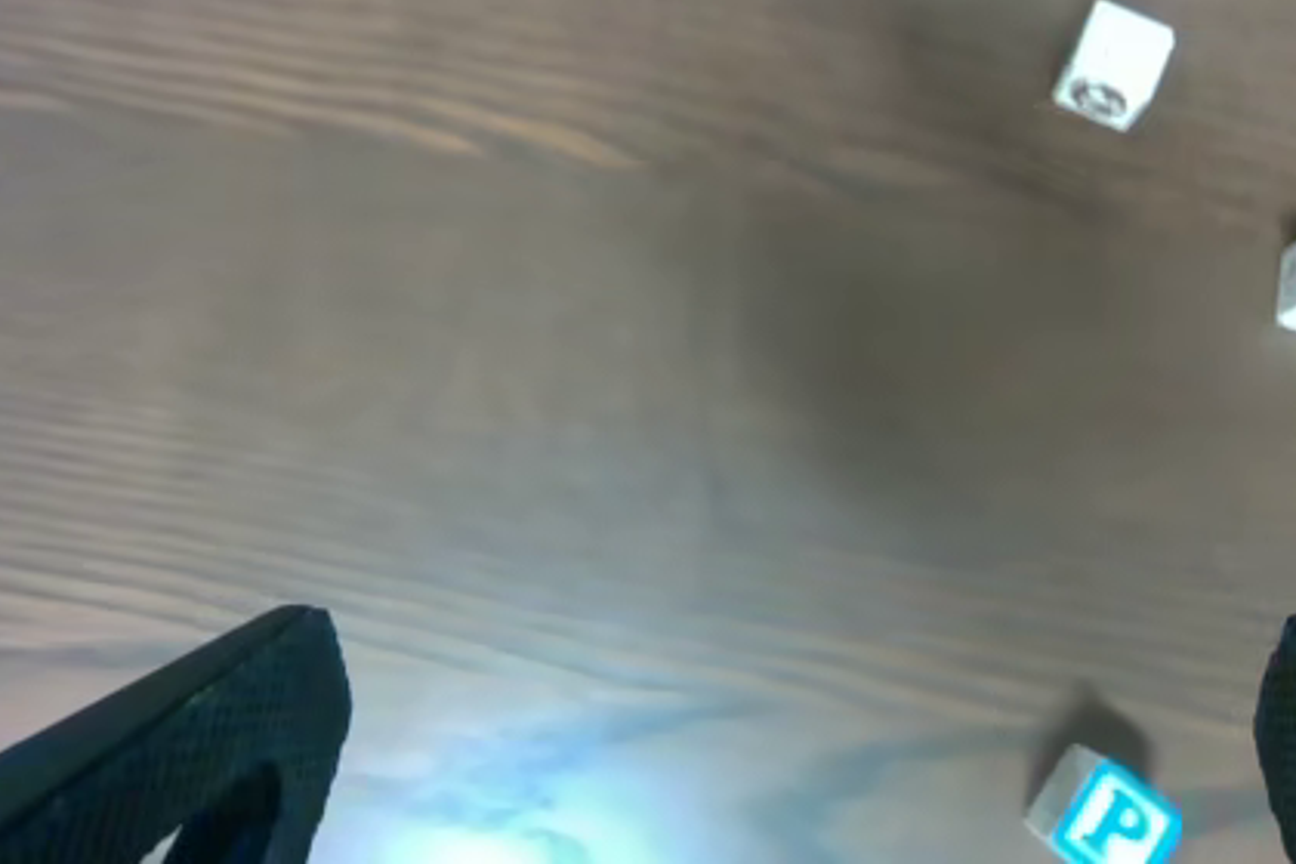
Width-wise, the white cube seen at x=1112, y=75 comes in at three centimetres.
